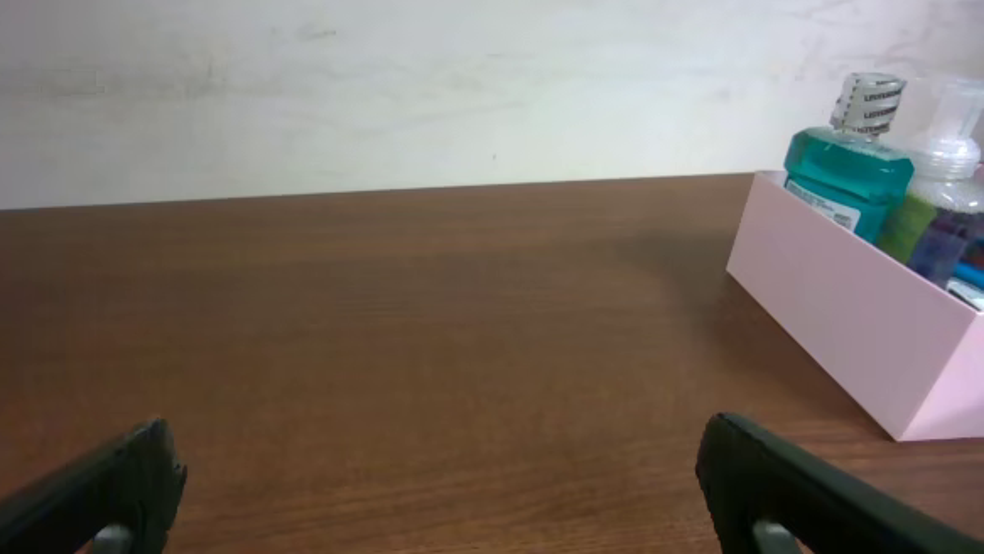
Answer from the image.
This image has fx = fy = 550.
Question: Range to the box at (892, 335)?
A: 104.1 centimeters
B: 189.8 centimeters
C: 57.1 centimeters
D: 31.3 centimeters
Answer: D

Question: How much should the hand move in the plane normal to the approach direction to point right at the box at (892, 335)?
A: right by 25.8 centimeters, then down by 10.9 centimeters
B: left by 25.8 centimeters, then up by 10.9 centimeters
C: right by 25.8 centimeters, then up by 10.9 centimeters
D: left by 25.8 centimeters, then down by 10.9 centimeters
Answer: A

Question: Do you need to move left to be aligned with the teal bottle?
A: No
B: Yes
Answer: A

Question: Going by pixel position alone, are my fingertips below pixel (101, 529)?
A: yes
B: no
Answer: B

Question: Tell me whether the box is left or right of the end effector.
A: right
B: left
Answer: A

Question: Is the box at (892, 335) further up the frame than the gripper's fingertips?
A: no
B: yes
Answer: B

